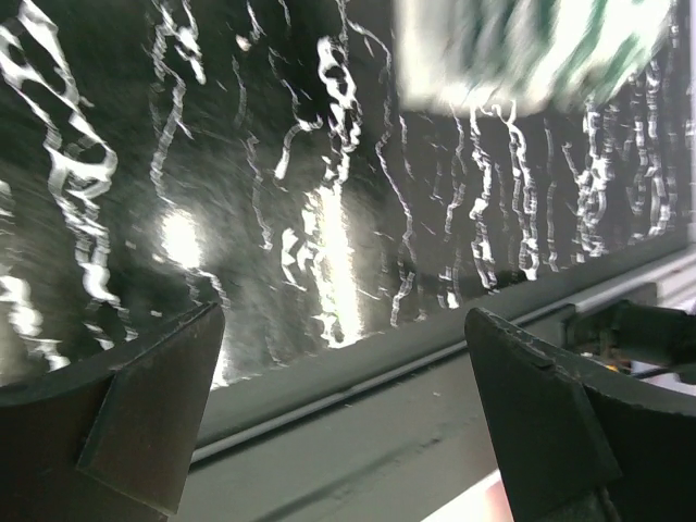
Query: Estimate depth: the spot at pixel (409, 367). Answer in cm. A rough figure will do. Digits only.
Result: 33
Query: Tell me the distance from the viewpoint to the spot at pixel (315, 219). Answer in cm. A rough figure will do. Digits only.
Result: 28
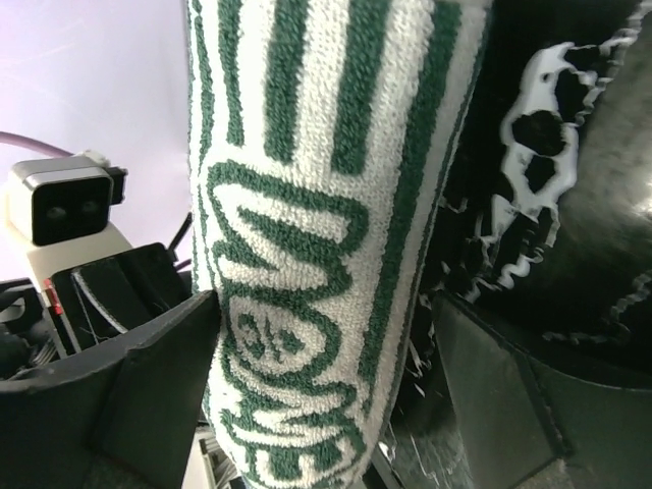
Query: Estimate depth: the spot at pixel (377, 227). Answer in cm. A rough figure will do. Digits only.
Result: 11
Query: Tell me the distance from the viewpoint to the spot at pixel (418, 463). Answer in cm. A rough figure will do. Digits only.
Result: 19
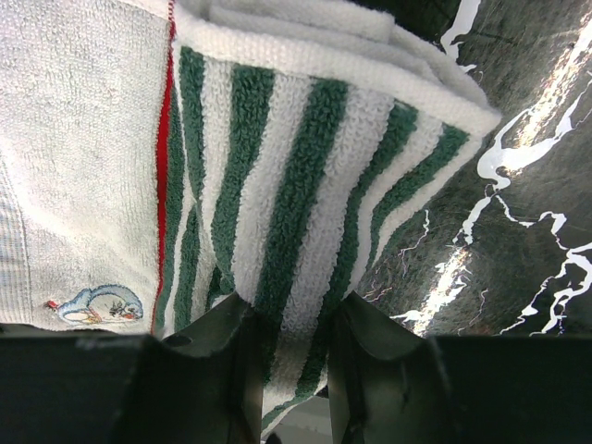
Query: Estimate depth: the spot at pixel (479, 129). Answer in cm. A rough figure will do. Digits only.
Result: 9
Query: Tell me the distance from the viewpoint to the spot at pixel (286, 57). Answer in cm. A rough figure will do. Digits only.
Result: 7
